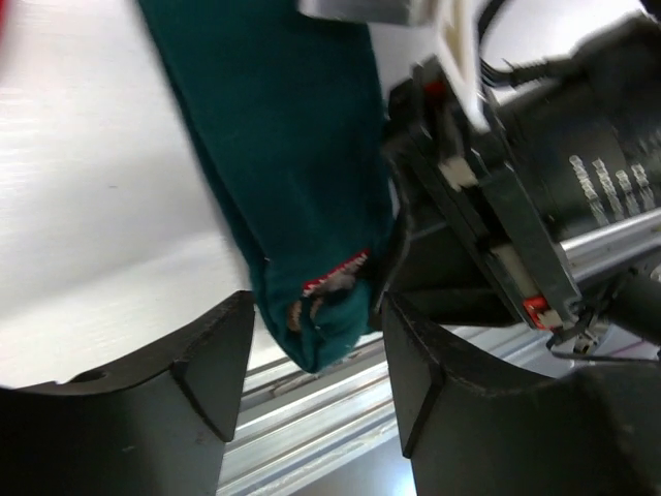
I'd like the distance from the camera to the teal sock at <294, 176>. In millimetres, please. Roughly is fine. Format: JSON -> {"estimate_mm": 176}
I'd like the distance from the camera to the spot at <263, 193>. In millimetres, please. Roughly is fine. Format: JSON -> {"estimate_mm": 173}
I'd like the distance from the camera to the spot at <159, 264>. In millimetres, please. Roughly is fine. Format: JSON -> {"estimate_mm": 169}
